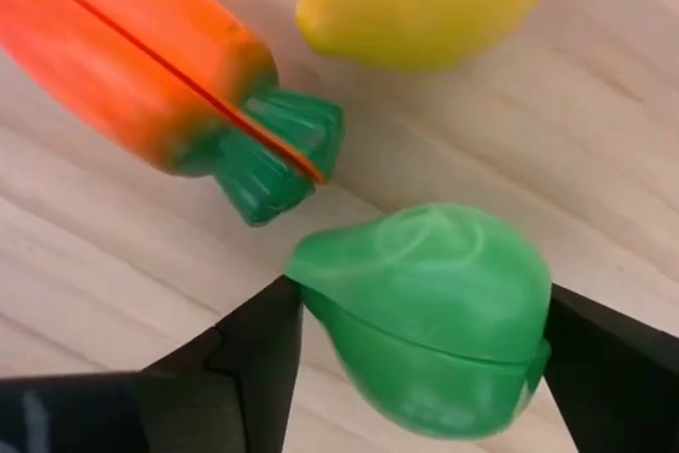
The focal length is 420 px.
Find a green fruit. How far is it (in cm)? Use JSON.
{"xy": [415, 316], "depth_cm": 8.1}
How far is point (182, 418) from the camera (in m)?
0.046
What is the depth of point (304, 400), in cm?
13.9
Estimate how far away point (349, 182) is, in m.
0.120
